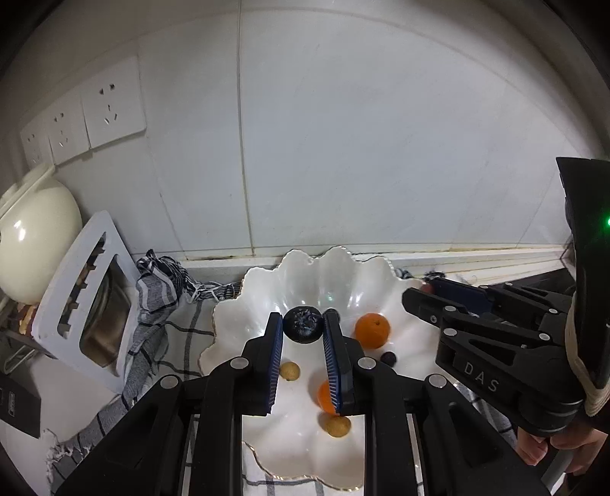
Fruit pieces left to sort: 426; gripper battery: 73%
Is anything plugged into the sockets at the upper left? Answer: No, they look empty
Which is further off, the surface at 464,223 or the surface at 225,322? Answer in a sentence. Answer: From the camera's viewpoint, the farther of the surface at 464,223 and the surface at 225,322 is the surface at 464,223.
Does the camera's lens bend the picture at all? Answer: Yes, it looks like a wide-angle view, with curved lines and dark rounded corners.
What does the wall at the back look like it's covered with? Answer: Pale, glossy tiles
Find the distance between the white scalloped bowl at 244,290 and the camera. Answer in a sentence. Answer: The white scalloped bowl at 244,290 is at a depth of 267mm.
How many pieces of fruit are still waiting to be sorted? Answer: There are 426 pieces of fruit left to sort.
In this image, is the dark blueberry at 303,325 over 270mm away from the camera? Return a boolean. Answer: False
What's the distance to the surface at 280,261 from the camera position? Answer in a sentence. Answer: From where the picture was taken, the surface at 280,261 is about 334mm away.
